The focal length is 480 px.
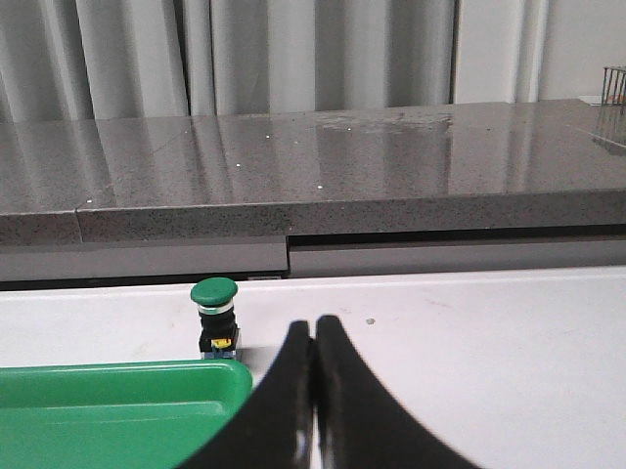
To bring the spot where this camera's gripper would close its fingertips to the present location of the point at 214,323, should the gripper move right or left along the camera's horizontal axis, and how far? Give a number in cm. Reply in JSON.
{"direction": "left", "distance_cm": 8.1}

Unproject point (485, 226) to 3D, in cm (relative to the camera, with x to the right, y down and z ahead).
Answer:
(19.2, 0.3, 52.9)

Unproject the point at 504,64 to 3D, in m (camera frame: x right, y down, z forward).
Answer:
(0.433, -0.353, 1.082)

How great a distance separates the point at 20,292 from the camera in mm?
567

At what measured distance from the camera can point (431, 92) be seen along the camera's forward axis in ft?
3.65

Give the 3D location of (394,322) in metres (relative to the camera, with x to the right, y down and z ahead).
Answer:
(0.083, 0.098, 0.474)

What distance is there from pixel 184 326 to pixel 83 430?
0.458 ft

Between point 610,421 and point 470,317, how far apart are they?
0.493ft

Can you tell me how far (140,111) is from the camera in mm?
1147

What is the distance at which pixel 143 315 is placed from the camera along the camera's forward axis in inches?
20.12

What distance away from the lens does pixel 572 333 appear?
445 millimetres

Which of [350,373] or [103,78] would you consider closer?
[350,373]

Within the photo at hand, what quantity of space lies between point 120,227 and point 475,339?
0.39 metres

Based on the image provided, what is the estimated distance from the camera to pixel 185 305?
52.4cm

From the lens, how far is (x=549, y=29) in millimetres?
1053

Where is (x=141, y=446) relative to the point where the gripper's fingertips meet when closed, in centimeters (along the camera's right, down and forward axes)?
(-12.3, 12.7, 23.0)

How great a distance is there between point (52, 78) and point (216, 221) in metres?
0.84

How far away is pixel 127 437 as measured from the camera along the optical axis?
35.6cm

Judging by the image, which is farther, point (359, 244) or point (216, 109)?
point (216, 109)

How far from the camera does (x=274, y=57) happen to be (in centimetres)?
112.1

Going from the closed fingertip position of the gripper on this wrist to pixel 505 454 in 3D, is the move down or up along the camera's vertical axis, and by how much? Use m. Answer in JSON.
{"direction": "down", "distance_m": 0.124}

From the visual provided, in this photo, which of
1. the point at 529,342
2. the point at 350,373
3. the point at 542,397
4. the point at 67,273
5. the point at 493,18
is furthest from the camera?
the point at 493,18

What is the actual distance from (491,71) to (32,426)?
1.07 meters

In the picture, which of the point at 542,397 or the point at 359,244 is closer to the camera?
the point at 542,397

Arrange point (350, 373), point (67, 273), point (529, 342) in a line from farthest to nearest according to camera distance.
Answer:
1. point (67, 273)
2. point (529, 342)
3. point (350, 373)

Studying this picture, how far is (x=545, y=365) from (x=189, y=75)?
95.9cm

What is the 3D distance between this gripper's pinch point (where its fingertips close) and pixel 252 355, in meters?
0.34
